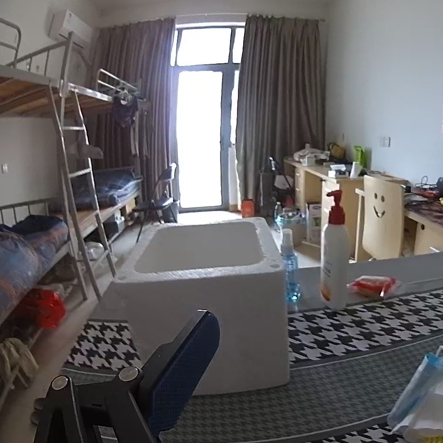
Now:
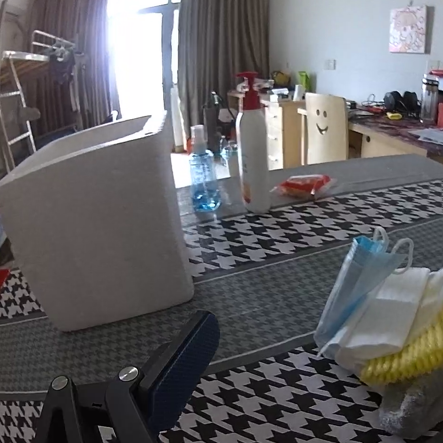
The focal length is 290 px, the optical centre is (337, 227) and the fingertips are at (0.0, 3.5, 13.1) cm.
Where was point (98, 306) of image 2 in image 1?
[206, 382]
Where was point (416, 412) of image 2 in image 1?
out of view
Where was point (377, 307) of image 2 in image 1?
[435, 400]
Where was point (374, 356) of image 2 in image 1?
[431, 436]
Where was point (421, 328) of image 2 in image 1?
out of view
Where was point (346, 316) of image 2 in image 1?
[412, 405]
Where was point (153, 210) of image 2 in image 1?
[273, 319]
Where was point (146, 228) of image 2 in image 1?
[264, 332]
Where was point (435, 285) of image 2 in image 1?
out of view
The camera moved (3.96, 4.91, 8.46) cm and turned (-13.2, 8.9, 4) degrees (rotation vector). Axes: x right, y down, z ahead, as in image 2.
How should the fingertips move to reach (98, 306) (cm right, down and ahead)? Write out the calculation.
Match in image 1: (206, 382)
Lens distortion: too large to triangulate
Estimated depth ≈ 18.8 cm
Right of the camera ≈ -21.7 cm
Down from the camera ≈ 7.1 cm
From the fingertips = (right, down, depth) - fingertips = (-21.7, 7.1, 18.8) - (0.0, 3.5, 13.1) = (-21.7, 3.6, 5.7) cm
Is that point where the fingertips would close? no
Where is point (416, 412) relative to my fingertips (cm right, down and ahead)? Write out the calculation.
Match in image 1: out of view, so can't triangulate
Estimated depth ≈ 14.0 cm
Right of the camera ≈ 4.6 cm
Down from the camera ≈ 10.8 cm
From the fingertips = (right, down, depth) - fingertips = (4.6, 10.8, 14.0) - (0.0, 3.5, 13.1) = (4.6, 7.3, 0.9) cm
Is that point where the fingertips would close? no
